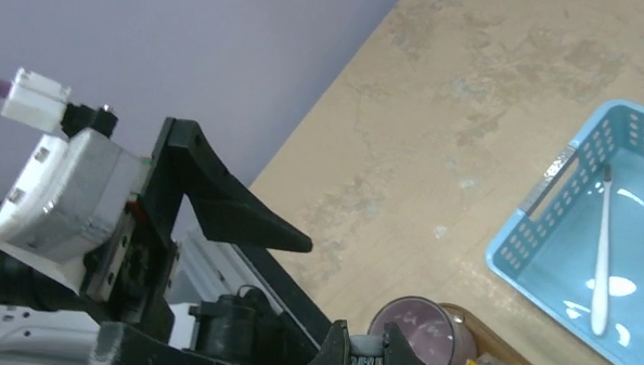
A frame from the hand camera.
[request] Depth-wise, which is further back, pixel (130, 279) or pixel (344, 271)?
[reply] Pixel (344, 271)
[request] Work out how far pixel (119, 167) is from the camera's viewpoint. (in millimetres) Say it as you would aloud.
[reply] One hundred ninety-seven millimetres
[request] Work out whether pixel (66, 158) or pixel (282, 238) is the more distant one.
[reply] Pixel (282, 238)
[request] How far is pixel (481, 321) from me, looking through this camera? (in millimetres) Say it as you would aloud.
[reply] Four hundred eighty millimetres
